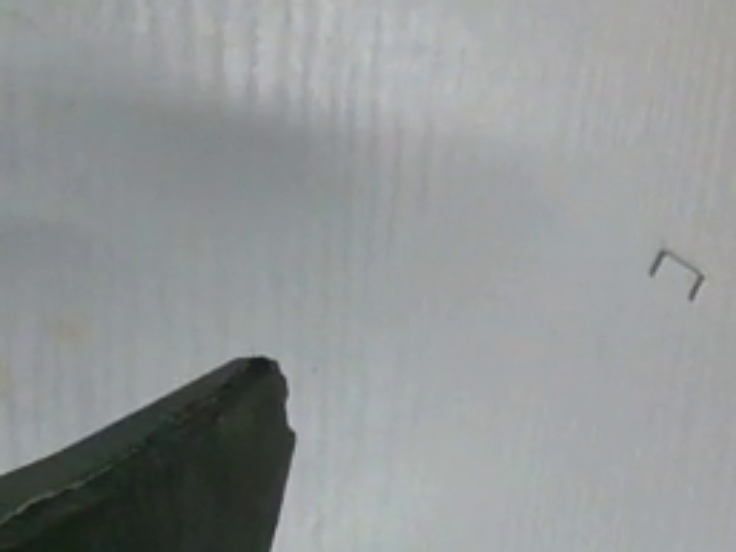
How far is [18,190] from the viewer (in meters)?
0.198

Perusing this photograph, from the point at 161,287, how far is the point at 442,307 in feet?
0.163

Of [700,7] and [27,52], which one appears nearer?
[27,52]

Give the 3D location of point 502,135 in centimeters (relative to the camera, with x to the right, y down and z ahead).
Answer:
(2.4, -2.5, 22.6)

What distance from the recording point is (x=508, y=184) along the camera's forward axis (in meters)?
0.229

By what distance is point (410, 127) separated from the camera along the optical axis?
8.60 inches

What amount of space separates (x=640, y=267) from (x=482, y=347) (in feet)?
0.122

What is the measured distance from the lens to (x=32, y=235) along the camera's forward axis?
20.1 cm

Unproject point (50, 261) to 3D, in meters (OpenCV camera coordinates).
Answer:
(-0.046, -0.002, 0.202)

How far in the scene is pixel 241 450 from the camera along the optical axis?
13.8 cm

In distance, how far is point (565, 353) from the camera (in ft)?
0.799

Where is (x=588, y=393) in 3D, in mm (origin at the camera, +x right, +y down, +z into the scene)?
(44, 25, 248)

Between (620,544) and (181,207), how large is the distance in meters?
0.120

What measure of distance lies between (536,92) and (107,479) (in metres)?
0.136

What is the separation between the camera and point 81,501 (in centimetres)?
10.5

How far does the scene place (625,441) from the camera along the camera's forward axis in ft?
0.837

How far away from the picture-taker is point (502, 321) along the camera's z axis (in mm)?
236

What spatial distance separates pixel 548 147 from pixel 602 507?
7.9 centimetres

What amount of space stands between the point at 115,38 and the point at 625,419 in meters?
0.124
